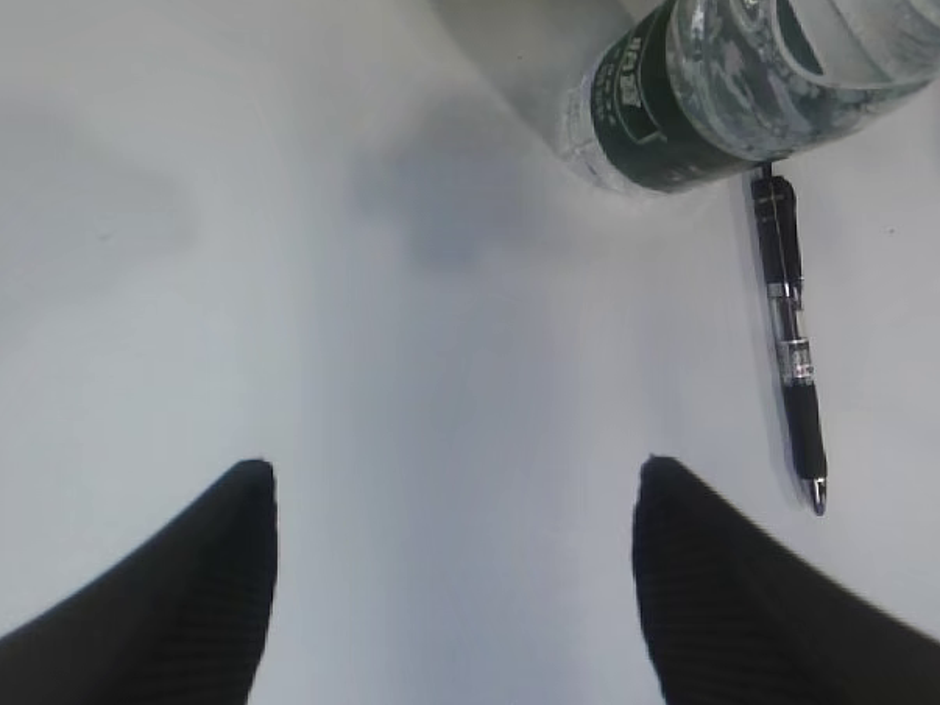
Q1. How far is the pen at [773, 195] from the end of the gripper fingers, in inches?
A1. 9.4 inches

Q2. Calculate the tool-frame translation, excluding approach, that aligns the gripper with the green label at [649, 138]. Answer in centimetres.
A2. right: 6.2 centimetres / up: 3.7 centimetres

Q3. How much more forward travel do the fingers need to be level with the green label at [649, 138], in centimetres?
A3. 14.5 centimetres

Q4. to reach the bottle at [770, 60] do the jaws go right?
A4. yes

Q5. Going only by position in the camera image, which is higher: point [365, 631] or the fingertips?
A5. the fingertips

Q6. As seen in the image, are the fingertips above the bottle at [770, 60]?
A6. no

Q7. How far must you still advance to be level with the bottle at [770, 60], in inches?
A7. 3.7 inches

